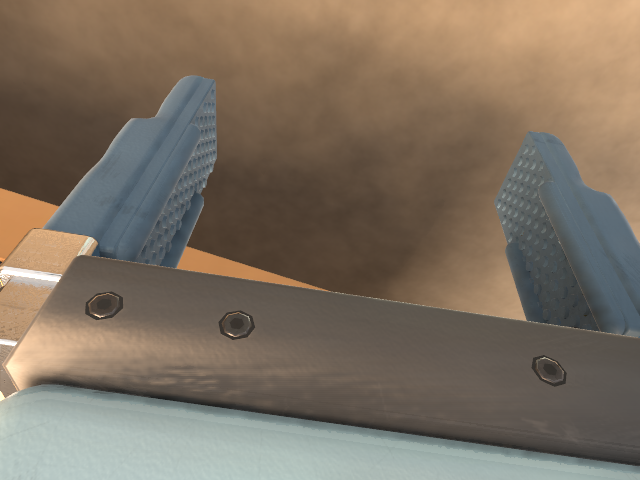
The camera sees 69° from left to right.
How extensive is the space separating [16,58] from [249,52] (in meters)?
0.517

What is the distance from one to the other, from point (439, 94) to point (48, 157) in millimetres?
970

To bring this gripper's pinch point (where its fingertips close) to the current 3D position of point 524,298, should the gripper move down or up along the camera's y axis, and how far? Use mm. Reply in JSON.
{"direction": "down", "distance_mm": 46}

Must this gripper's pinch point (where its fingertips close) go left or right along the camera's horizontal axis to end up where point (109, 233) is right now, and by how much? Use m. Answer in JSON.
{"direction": "left", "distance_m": 0.053}

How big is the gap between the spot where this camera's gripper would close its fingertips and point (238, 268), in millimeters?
228

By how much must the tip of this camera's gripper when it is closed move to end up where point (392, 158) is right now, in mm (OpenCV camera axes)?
(159, -164, 966)

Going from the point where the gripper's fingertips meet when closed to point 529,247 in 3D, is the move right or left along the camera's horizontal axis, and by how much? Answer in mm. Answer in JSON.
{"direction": "right", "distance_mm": 43}

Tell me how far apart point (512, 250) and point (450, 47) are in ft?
3.007

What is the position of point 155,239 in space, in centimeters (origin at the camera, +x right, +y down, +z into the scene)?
(-3.7, 0.0, 10.6)

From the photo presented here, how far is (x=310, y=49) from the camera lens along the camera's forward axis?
96.1 centimetres

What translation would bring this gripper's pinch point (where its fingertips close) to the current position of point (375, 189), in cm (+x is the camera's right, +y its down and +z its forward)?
(12.6, -9.7, 102.9)

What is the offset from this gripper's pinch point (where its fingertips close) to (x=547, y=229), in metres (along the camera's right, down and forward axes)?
(0.045, 0.028, -0.028)

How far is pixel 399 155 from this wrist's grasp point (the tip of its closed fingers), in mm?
990

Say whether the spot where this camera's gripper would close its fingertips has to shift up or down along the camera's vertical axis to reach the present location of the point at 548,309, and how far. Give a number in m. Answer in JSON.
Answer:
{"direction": "down", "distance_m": 0.048}

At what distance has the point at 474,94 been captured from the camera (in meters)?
0.998

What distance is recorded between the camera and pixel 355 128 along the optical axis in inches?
42.17

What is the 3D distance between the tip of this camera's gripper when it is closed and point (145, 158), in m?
0.071

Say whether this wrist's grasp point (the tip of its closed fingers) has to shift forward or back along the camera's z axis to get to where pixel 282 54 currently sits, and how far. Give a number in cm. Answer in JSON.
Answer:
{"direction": "forward", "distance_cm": 82.2}

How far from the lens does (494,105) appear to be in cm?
101.1

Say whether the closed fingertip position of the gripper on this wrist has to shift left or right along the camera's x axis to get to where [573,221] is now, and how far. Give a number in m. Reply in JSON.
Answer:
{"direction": "right", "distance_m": 0.045}
